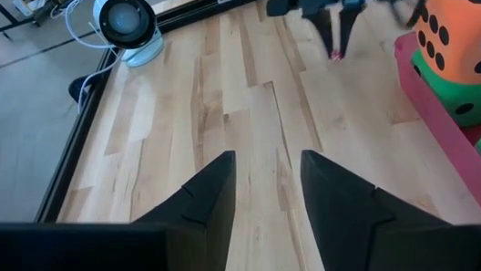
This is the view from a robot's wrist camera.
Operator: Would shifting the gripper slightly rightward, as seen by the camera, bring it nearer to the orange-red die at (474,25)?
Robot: yes
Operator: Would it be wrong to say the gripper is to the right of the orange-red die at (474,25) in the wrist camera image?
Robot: yes
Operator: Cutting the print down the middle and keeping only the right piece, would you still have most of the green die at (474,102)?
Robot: yes
